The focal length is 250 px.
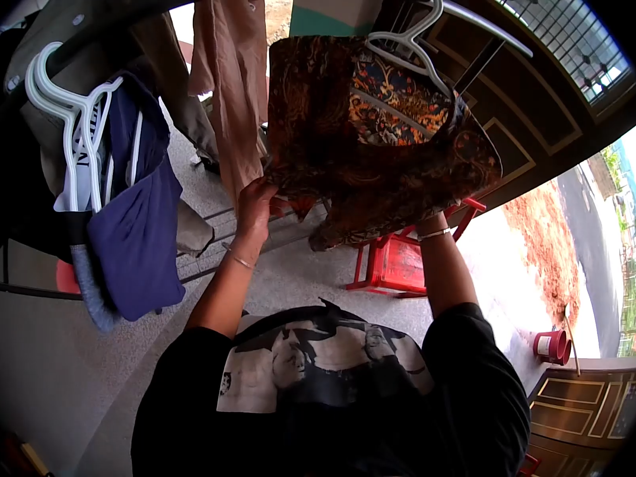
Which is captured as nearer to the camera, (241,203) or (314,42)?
(314,42)

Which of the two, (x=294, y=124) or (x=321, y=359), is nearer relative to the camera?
(x=321, y=359)

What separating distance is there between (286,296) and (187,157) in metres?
1.165

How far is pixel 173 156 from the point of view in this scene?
56.53 inches

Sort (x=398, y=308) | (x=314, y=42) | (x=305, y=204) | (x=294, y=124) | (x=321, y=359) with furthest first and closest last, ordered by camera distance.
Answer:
(x=398, y=308) > (x=305, y=204) > (x=294, y=124) > (x=314, y=42) > (x=321, y=359)

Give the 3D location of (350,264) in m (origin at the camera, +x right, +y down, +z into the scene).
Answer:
(0.201, 0.158, 1.486)

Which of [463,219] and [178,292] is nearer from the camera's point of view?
[178,292]

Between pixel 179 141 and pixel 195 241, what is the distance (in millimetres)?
1239

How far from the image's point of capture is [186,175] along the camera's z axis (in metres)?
1.424

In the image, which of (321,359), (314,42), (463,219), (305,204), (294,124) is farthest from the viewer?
(463,219)

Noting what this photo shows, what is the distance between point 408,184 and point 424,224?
94mm

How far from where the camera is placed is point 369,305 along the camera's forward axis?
142.5 cm

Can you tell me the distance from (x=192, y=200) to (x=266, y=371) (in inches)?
55.52

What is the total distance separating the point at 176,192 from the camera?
36.4 centimetres

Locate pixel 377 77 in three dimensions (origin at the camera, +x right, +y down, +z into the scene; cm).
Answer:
(8.7, -22.7, 28.2)

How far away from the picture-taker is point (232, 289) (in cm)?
35.0

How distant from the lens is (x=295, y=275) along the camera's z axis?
1394mm

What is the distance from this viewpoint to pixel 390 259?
118.1 cm

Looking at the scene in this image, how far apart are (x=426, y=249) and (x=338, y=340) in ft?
0.773

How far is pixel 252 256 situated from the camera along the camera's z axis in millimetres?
375

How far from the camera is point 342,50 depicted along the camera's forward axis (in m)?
0.262

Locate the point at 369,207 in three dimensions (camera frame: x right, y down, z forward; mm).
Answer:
(91, -55, 429)

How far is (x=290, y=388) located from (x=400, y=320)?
142.8 cm
